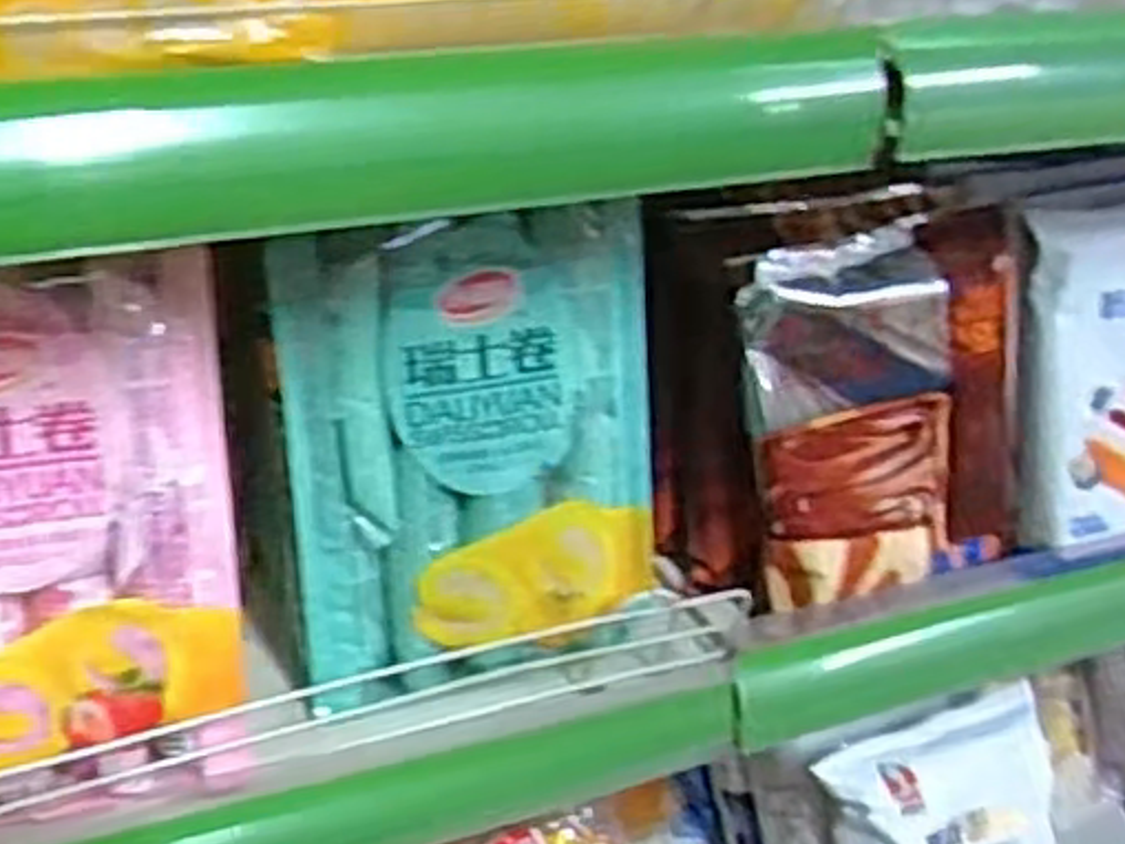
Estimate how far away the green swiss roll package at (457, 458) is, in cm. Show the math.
Edges: (437, 219), (437, 683)
Real size ≈ 17.3 cm
Apparent size = 683 - 219 = 464 px
Focal length ≈ 1300 px
Distance = focal length · real size / apparent size = 1300 · 17.3 / 464 = 48.5 cm
